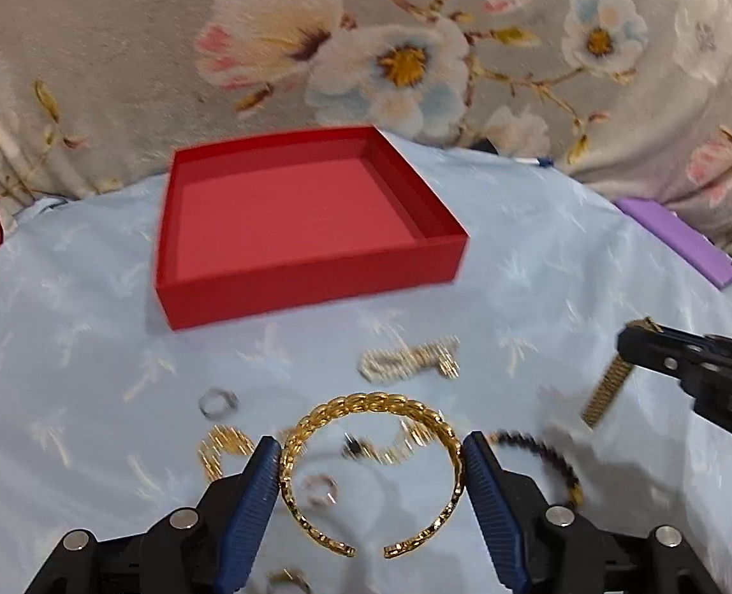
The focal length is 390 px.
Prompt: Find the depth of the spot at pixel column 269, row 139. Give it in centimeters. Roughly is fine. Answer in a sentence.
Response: From the lens, the spot at pixel column 269, row 139 is about 43 cm away.

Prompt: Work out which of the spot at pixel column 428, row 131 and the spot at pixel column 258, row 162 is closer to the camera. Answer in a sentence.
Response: Between the spot at pixel column 428, row 131 and the spot at pixel column 258, row 162, the one that comes first in depth is the spot at pixel column 258, row 162.

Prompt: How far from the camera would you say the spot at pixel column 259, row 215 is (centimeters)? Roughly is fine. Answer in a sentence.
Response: The distance between the lens and the spot at pixel column 259, row 215 is 39 cm.

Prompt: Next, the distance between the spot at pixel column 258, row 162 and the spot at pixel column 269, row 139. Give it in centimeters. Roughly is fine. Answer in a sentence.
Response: The 3D distance between the spot at pixel column 258, row 162 and the spot at pixel column 269, row 139 comes to 3 cm.

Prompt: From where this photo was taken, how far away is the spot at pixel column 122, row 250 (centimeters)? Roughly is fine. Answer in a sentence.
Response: Relative to the camera, the spot at pixel column 122, row 250 sits at a depth of 35 cm.

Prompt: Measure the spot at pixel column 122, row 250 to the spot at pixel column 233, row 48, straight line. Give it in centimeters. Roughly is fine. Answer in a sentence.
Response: The spot at pixel column 122, row 250 and the spot at pixel column 233, row 48 sit about 27 cm from each other.

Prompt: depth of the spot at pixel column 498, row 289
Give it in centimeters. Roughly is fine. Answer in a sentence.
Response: The estimated depth of the spot at pixel column 498, row 289 from the camera is 34 cm.

